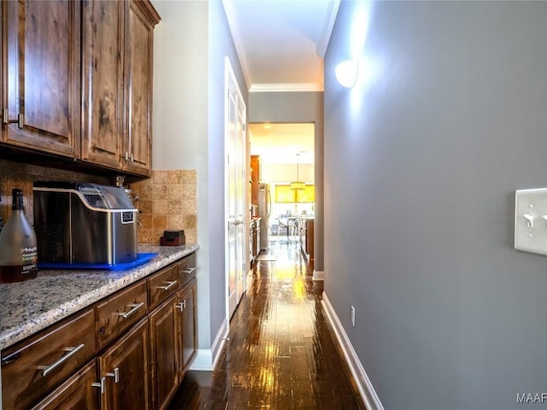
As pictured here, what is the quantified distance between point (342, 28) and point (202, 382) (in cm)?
286

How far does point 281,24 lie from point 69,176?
7.95 ft

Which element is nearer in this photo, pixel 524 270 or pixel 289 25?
pixel 524 270

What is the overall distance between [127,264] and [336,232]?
5.97 feet

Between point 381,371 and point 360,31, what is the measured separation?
1.98m

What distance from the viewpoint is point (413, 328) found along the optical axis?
1.14 metres

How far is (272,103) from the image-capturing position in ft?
15.1

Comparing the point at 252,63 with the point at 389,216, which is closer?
the point at 389,216

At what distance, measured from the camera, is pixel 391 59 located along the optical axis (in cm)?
136

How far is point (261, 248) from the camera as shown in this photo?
7544mm

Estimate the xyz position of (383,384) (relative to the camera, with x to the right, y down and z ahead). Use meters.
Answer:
(0.54, 0.89, 1.48)

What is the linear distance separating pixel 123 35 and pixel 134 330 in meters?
1.56

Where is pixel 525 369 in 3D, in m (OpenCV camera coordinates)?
(0.52, 0.34, 0.63)

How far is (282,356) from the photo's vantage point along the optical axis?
7.38 feet

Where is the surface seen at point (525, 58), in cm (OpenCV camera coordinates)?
(52, -30, 62)

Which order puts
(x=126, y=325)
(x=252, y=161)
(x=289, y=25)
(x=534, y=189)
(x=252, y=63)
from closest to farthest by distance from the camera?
(x=534, y=189)
(x=126, y=325)
(x=289, y=25)
(x=252, y=63)
(x=252, y=161)

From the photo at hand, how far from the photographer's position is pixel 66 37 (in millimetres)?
1234

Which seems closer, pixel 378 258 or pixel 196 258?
pixel 378 258

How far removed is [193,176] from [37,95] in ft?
3.44

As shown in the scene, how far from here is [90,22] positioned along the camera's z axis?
137 cm

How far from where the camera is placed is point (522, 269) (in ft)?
2.06

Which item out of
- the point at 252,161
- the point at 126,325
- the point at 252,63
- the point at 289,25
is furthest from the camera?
the point at 252,161

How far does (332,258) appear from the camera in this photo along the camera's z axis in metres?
2.96
